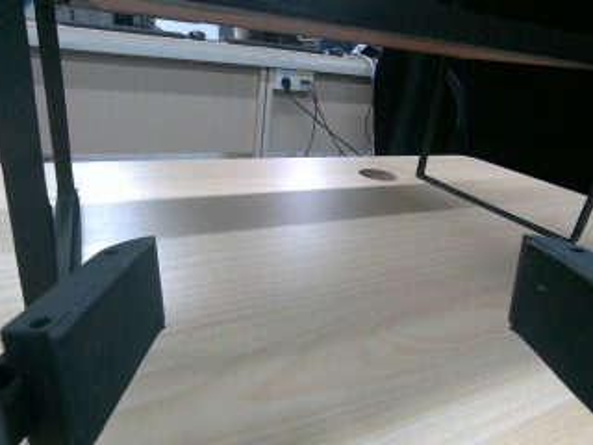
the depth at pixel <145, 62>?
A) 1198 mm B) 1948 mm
A
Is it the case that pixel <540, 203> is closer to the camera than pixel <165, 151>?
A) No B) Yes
B
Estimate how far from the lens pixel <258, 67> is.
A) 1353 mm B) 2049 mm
A
